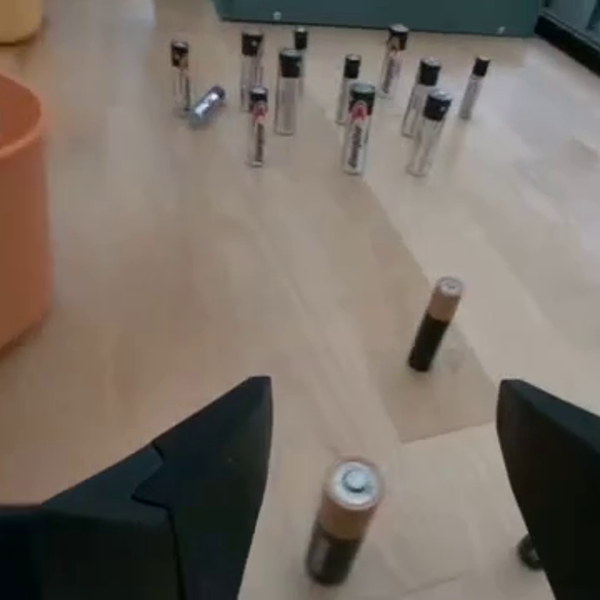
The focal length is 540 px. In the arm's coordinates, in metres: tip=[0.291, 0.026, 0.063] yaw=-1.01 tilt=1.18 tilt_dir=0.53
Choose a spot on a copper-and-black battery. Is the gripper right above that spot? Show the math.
Copper-and-black battery: at (352, 494)
Where the gripper would land: (373, 468)
Gap right in the image ≈ -0.005 m
Gap up in the image ≈ -0.006 m
Image right, in the arm's axes = (cos(yaw), sin(yaw)) = (cos(-1.01), sin(-1.01)) = (0.532, -0.847)
Image up, in the arm's axes = (-sin(yaw), cos(yaw)) = (0.847, 0.532)
Move = gap right × image right + gap up × image up = -0.005 × (0.532, -0.847) + (-0.006) × (0.847, 0.532) = (-0.008, 0.001) m
Target = tip + move = (0.291, 0.026) + (-0.008, 0.001) = (0.283, 0.027) m
Length of the move = √((-0.008)² + 0.001²) = 0.008 m
Lined up (within 0.02 m)? 0.008 < 0.02, so yes
